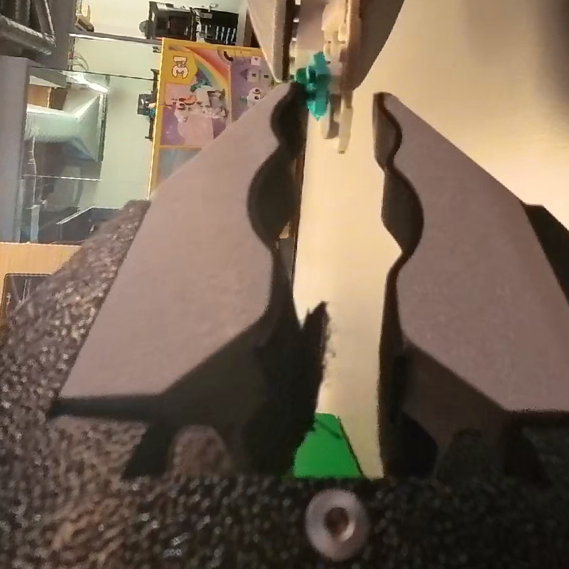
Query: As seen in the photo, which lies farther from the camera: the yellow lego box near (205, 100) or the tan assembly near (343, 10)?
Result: yellow lego box
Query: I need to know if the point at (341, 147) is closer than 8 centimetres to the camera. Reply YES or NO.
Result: NO
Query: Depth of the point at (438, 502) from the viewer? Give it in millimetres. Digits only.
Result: 57
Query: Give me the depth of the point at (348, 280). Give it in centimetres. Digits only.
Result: 34.4
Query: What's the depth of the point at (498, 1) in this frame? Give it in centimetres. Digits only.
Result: 16.3
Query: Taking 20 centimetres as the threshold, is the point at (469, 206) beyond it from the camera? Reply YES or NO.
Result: NO
